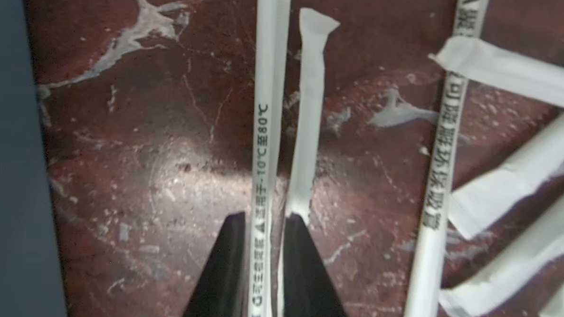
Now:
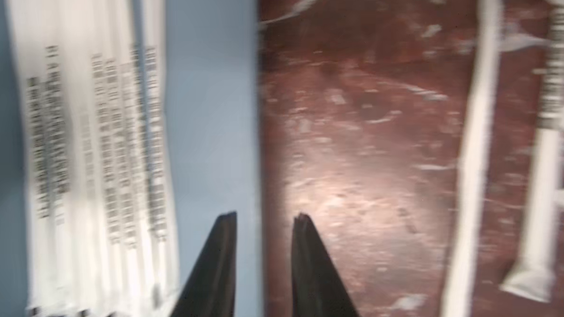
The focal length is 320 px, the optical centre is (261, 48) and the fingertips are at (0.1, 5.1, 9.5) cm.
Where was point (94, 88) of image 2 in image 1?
out of view
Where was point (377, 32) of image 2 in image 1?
[219, 102]
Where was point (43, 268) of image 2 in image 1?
out of view
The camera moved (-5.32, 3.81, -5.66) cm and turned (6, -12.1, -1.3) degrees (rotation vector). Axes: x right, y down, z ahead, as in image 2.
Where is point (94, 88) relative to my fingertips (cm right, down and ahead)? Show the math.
In image 1: out of view, so can't triangulate
Estimated depth ≈ 20.3 cm
Right of the camera = (x − centre x) × depth / focal length = (94 − 261) × 20.3 / 320 = -10.6 cm
Down from the camera = (y − centre y) × depth / focal length = (88 − 48) × 20.3 / 320 = 2.5 cm
From the fingertips = (right, down, depth) − fingertips = (-10.6, 2.5, 20.3) − (0.1, 5.1, 9.5) = (-10.7, -2.6, 10.8) cm
Would closing now pinch that exact spot? no
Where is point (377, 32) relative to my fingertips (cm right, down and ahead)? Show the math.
In image 1: (219, 102)
Lens distortion: small
Without the rotation = (219, 102) rotated by (-6, 12.1, 1.3) degrees = (285, 137)
Parallax in y = 137 − 32 = 105 px
Pixels from centre = 137 − 48 = 89 px
Depth = (focal length × move down − pixels from centre × move ahead) / parallax = (320 × 3.81 − 89 × (-5.66)) / 105 = (1219.2 − (-503.74)) / 105 = 1722.94 / 105 = 16.4 cm
Right of the camera = (x − centre x) × depth / focal length = (377 − 261) × 16.4 / 320 = 5.9 cm
Down from the camera = (y − centre y) × depth / focal length = (32 − 48) × 16.4 / 320 = -0.8 cm
From the fingertips = (right, down, depth) − fingertips = (5.9, -0.8, 16.4) − (0.1, 5.1, 9.5) = (5.8, -5.9, 6.9) cm
Would closing now pinch that exact spot? no
